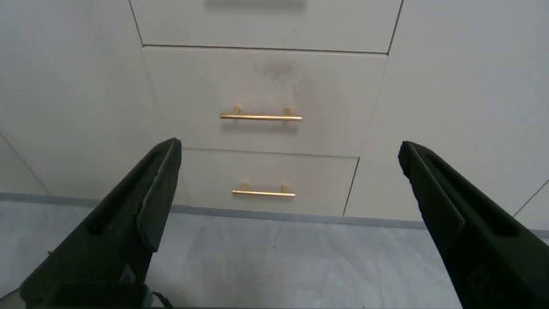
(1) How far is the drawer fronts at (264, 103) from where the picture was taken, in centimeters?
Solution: 50.7
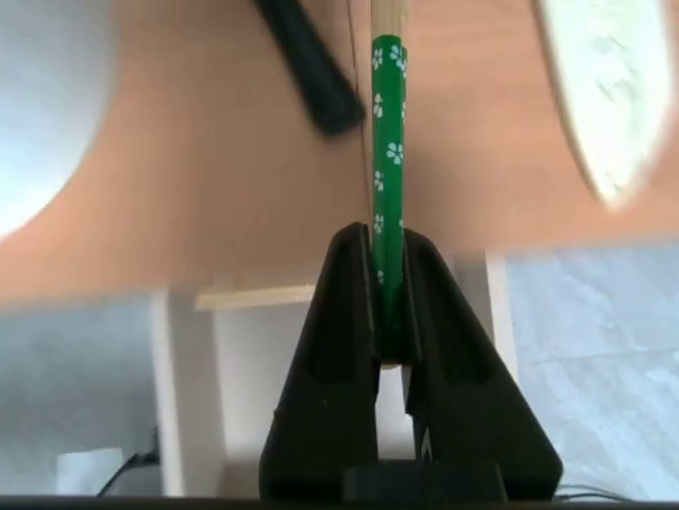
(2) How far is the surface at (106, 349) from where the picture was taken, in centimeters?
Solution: 99.1
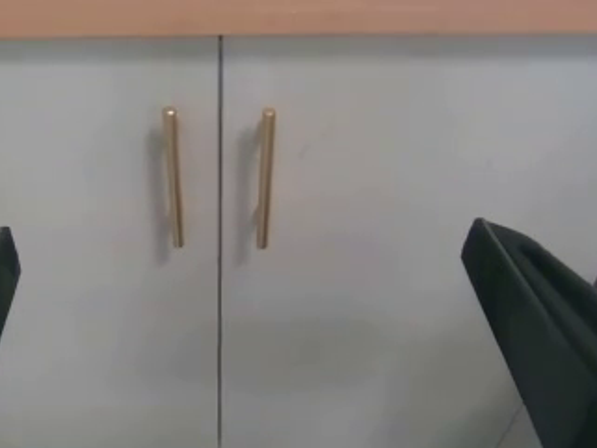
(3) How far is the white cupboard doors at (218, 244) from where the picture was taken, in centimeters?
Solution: 60.4
